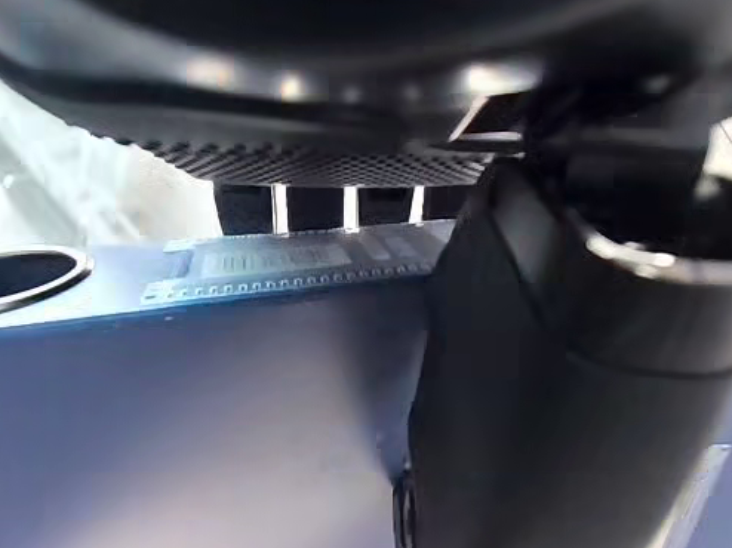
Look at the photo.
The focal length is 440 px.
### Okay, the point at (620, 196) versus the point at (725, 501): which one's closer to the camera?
the point at (620, 196)

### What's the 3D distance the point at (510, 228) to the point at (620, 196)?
about 12 mm

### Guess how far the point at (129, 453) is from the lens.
about 81 mm

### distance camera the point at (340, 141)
about 60 mm

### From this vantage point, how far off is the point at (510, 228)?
about 52 mm

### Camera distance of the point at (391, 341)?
about 83 mm

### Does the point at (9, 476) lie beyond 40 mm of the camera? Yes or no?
yes

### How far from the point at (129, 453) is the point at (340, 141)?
about 70 mm

